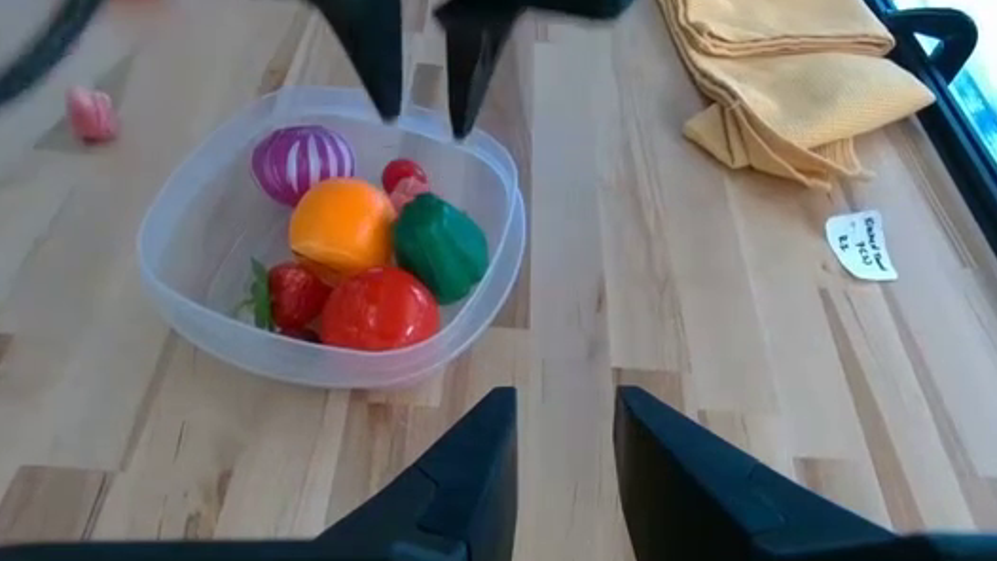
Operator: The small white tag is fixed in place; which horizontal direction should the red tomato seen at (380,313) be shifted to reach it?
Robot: right
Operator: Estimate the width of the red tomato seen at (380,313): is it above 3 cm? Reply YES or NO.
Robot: YES
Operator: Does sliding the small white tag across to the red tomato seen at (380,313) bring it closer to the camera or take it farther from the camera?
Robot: closer
